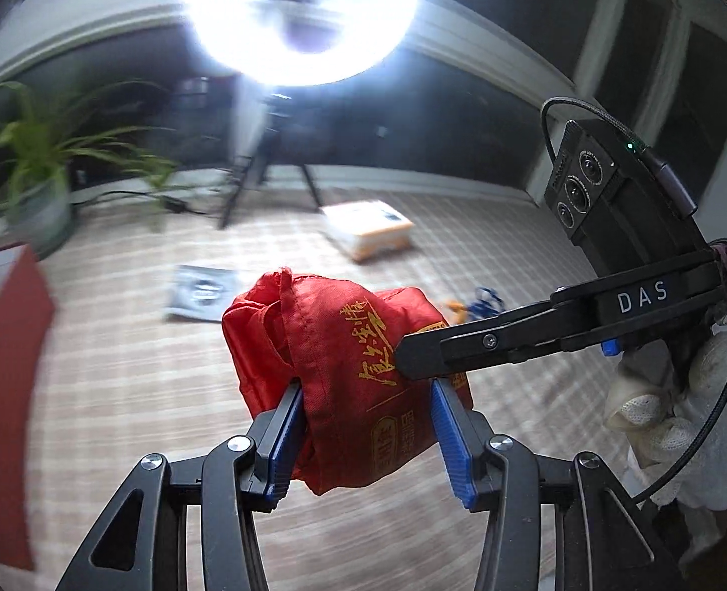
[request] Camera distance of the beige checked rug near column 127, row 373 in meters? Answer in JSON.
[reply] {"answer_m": 0.212}
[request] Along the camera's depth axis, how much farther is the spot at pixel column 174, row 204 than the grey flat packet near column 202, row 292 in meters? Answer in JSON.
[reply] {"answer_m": 0.102}
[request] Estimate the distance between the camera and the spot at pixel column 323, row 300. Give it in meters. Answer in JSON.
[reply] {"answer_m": 0.118}
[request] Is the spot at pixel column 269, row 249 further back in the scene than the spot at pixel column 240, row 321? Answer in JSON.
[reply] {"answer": true}
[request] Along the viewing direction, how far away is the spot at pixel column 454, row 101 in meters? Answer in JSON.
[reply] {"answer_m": 0.572}
